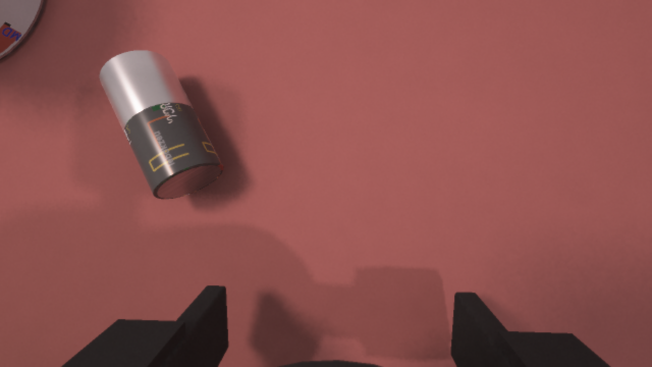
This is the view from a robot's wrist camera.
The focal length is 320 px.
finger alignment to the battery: left by 6.1 centimeters, up by 6.4 centimeters
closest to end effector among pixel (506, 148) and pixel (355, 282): pixel (355, 282)
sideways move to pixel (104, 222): left by 9.9 centimeters
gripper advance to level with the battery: 1.2 centimeters
